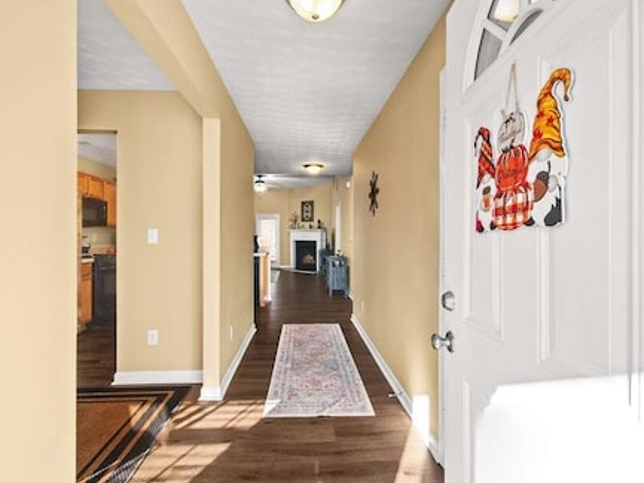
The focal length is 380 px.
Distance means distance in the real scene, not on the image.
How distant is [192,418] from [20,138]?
222cm

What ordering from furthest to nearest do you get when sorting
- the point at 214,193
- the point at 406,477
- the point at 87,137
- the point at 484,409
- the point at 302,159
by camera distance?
the point at 302,159
the point at 87,137
the point at 214,193
the point at 406,477
the point at 484,409

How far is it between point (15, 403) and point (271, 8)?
1889mm

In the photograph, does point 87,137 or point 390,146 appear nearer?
point 390,146

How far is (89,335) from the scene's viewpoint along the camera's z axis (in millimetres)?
4324

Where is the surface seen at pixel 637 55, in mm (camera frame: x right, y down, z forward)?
(480, -284, 582)

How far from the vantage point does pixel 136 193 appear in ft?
10.1

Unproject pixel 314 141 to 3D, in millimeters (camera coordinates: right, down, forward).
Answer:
(-96, -1227, 4610)

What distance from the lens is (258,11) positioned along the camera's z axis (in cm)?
188

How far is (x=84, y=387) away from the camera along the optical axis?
2971mm

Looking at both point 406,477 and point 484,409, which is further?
point 406,477

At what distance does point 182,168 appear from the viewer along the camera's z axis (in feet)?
10.2

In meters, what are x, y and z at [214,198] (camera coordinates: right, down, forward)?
(-0.80, -0.32, 2.78)

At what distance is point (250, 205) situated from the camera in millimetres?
4443

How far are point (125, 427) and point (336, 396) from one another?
1.43 meters

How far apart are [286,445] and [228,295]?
1362 millimetres

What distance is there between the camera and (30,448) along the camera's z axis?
0.83 meters

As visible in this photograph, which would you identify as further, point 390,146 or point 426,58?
point 390,146

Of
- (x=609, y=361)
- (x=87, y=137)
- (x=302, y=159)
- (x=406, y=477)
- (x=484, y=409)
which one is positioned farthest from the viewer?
(x=302, y=159)

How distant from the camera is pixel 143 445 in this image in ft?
7.15

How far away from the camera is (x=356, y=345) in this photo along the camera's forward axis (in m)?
4.14

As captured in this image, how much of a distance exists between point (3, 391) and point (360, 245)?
168 inches

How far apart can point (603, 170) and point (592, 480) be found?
21.0 inches
